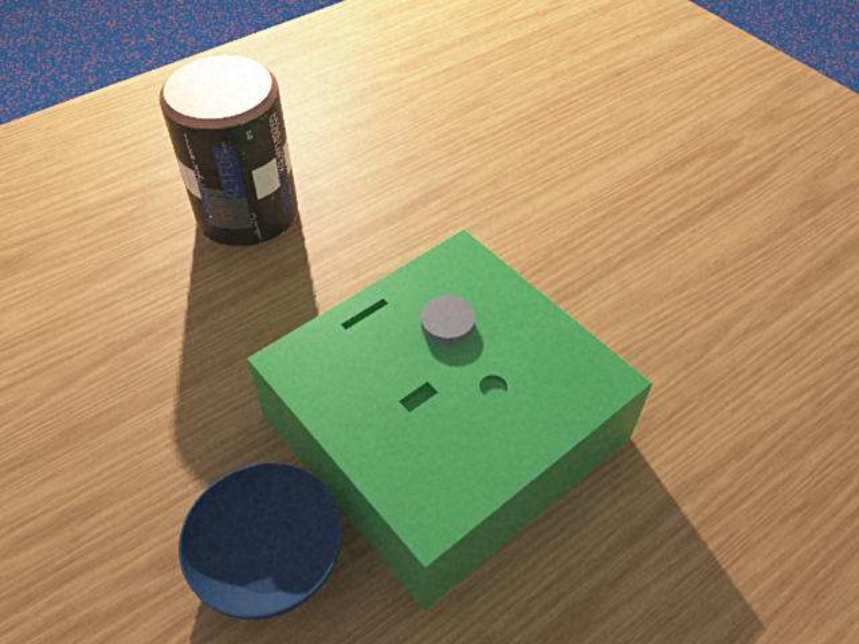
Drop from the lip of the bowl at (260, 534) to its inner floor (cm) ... 2.7
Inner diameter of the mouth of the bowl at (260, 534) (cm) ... 7.8
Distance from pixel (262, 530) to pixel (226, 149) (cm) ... 23.0
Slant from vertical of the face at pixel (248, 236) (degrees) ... 0
